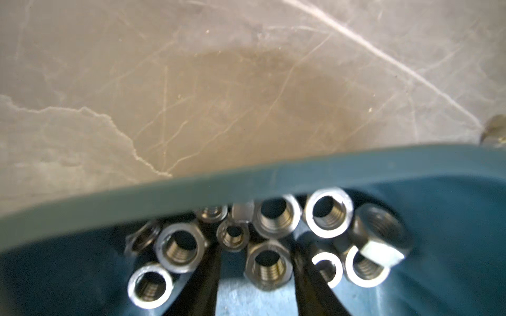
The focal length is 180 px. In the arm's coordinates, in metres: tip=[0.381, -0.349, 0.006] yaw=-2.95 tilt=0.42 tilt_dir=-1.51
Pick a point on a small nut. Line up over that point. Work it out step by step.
Small nut: at (180, 256)
Where the gripper would land: (254, 253)
Offset right in the image ≈ -0.038 m
Offset up in the image ≈ 0.003 m
Image right, in the arm's axes = (cos(yaw), sin(yaw)) = (cos(-2.95), sin(-2.95)) = (-0.982, -0.190)
Image up, in the arm's axes = (-sin(yaw), cos(yaw)) = (0.190, -0.982)
Move = offset right × image right + offset up × image up = -0.038 × (-0.982, -0.190) + 0.003 × (0.190, -0.982) = (0.038, 0.004) m
Goal = tip + move = (0.381, -0.349) + (0.038, 0.004) = (0.419, -0.345) m
Distance to move = √(0.038² + 0.004²) = 0.038 m
Lined up before the move (within 0.02 m)? 0.038 ≥ 0.02, so no
